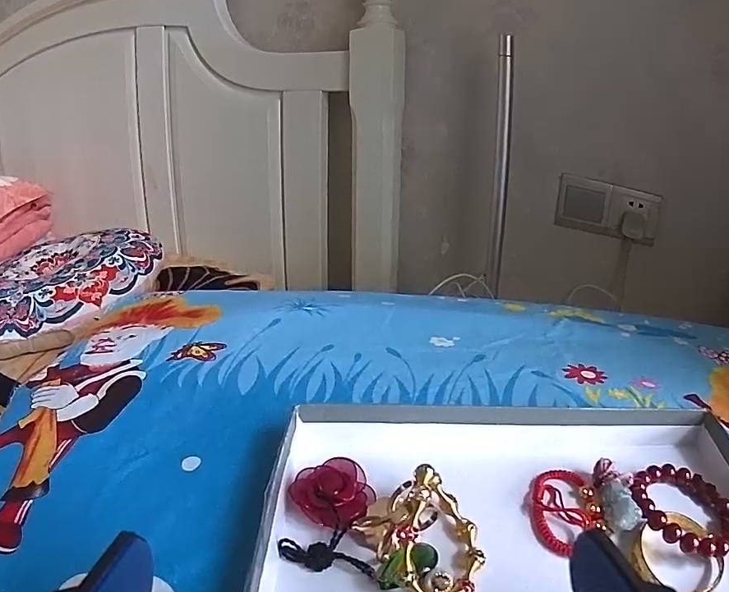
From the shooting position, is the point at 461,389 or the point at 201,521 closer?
the point at 201,521

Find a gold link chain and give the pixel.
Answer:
[450,552]

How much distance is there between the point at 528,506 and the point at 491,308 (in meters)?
0.269

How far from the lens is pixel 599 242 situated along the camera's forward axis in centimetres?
78.5

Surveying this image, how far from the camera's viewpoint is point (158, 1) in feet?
2.619

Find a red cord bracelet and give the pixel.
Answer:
(557, 507)

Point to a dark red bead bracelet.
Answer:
[685, 511]

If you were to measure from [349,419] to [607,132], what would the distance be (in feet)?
2.207

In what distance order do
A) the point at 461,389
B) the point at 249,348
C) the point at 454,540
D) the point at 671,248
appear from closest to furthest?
the point at 454,540, the point at 461,389, the point at 249,348, the point at 671,248

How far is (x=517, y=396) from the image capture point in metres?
0.369

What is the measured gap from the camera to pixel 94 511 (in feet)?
0.822

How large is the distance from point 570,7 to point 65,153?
1049 millimetres

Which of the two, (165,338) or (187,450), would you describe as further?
(165,338)

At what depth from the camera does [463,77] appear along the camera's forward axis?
764 mm

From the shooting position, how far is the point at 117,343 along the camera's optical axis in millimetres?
422

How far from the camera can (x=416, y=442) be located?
29.7 centimetres

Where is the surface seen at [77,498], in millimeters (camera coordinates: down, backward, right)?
(117, -259, -179)

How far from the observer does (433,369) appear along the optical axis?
0.404 meters

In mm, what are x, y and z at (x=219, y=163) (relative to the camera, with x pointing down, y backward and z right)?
(-253, -897, -265)

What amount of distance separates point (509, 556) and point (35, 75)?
51.09 inches

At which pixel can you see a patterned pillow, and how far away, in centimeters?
[60,282], 62.9 centimeters
